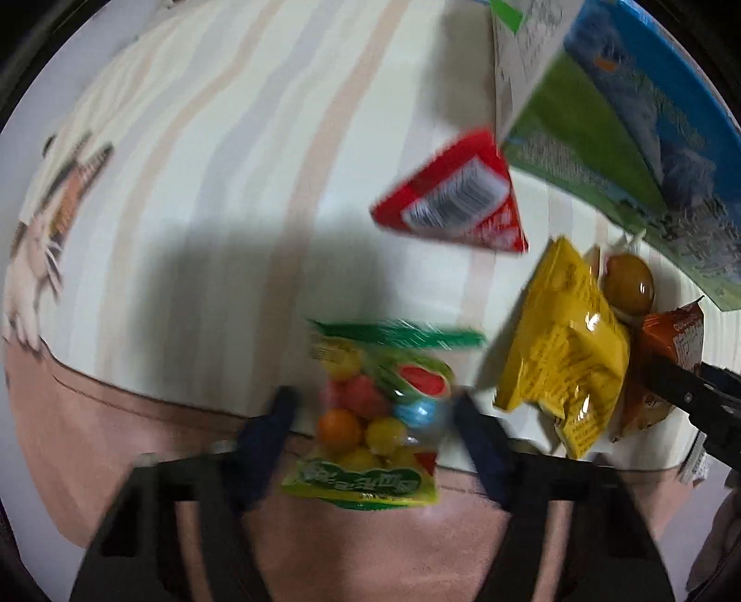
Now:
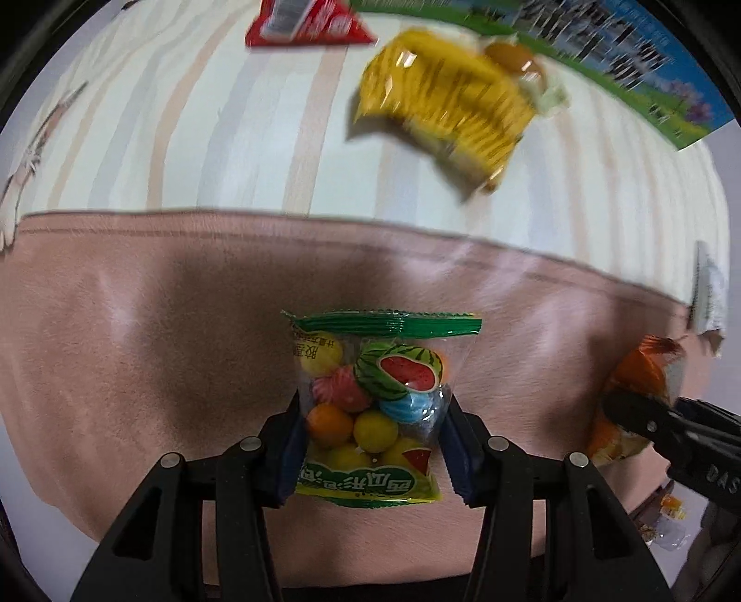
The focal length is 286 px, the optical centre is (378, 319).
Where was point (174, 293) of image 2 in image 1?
[286, 521]
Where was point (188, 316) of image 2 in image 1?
[302, 537]
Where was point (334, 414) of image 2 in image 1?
moved
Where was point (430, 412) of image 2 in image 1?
moved
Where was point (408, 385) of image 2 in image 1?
moved
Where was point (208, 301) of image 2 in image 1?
[323, 531]
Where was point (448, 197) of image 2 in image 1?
hidden
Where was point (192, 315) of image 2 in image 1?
[306, 537]
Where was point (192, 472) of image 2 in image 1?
on the gripper
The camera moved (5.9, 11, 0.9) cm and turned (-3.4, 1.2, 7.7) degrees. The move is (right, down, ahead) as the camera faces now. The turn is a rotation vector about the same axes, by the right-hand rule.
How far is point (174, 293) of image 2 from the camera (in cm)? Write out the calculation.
In image 1: (286, 521)
Lens distortion: too large to triangulate
Depth ≈ 10.6 cm
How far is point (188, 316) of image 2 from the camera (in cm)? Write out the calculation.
In image 1: (302, 537)
Lens distortion: too large to triangulate
Depth ≈ 10.8 cm
